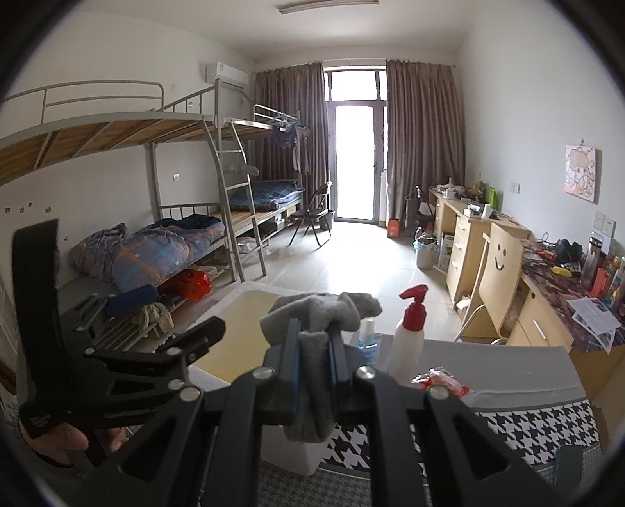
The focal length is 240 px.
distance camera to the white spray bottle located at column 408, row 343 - 25.7 cm
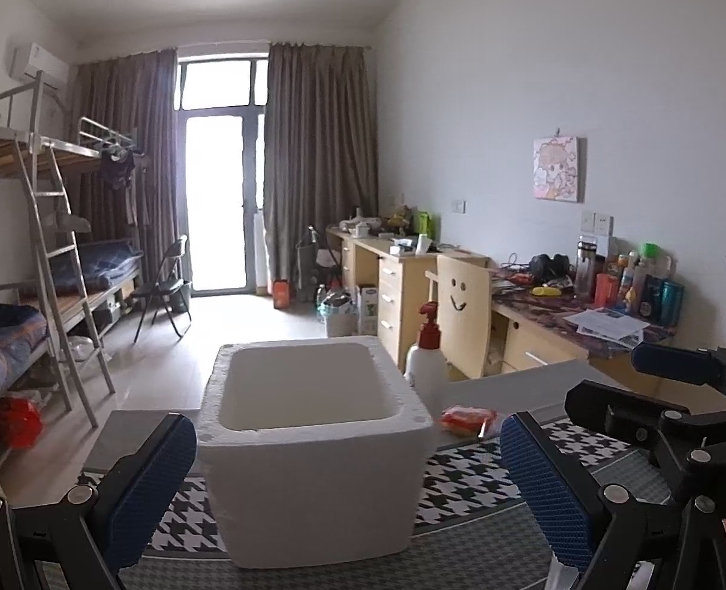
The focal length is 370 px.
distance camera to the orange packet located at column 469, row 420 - 48.8 cm
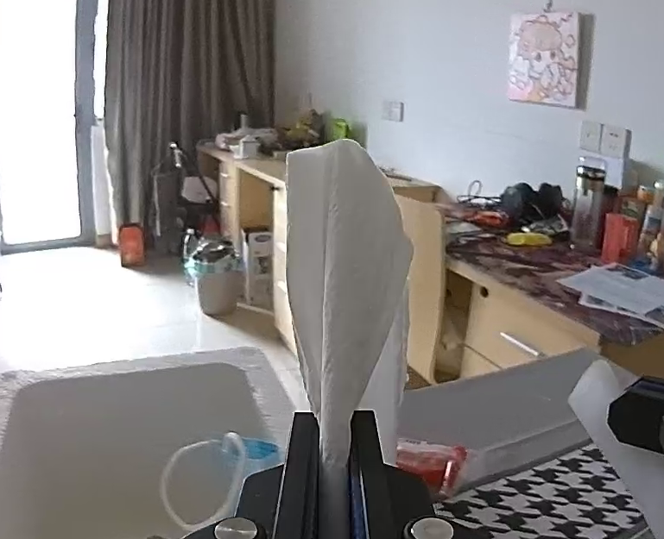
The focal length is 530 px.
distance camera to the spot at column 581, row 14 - 134.4 cm
